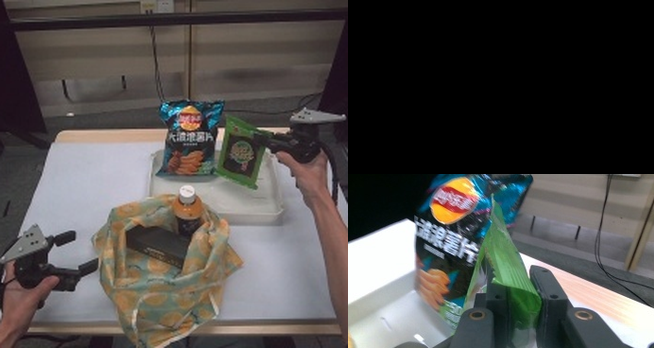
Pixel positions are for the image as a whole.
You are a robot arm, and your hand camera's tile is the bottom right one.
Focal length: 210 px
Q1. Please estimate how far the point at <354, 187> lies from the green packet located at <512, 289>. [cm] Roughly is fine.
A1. 144 centimetres

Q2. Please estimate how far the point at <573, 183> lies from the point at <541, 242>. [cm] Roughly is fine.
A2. 57 centimetres

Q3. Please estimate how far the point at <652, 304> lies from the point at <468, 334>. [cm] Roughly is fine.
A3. 142 centimetres

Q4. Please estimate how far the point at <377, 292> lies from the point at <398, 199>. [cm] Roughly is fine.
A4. 127 centimetres

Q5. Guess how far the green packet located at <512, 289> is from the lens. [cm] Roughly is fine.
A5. 8 centimetres

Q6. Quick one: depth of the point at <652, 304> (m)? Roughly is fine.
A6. 1.15 metres

